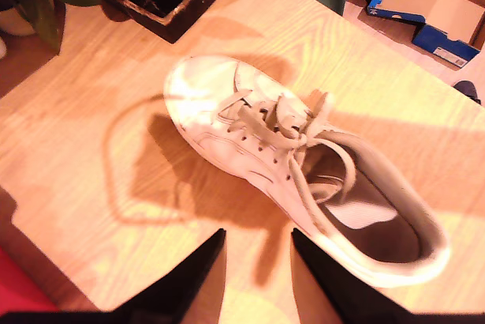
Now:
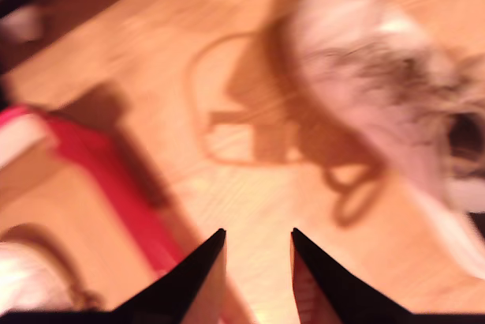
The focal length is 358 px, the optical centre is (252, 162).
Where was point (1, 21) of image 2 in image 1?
out of view
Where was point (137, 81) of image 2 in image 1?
[23, 176]
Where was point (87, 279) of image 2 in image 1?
out of view
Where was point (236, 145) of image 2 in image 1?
[133, 218]
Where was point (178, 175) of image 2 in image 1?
[78, 262]
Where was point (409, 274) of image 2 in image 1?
hidden
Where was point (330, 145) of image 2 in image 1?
[224, 198]
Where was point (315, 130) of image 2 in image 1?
[208, 187]
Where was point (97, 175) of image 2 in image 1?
out of view
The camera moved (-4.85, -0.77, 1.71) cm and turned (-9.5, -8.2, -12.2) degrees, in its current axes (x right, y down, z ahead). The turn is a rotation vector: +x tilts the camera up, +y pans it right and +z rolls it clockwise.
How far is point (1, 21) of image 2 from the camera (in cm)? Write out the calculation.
Same point in image 1: out of view, so can't triangulate
Depth by eye ~ 34.2 cm
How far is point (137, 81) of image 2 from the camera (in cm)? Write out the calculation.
Same point in image 1: (23, 176)
Lens distortion: small
Without the rotation = (23, 176) rotated by (9.5, 8.2, 12.2) degrees = (94, 77)
Shift in x = 94 - 137 = -43 px
Pixels from centre = 94 - 252 = -158 px
Depth = (focal length * move right - pixels from centre * move ahead) / shift = (358 * (-4.85) - (-158) * 1.71) / (-43) = (-1736.3 - (-270.18)) / (-43) = -1466.12 / (-43) = 34.1 cm
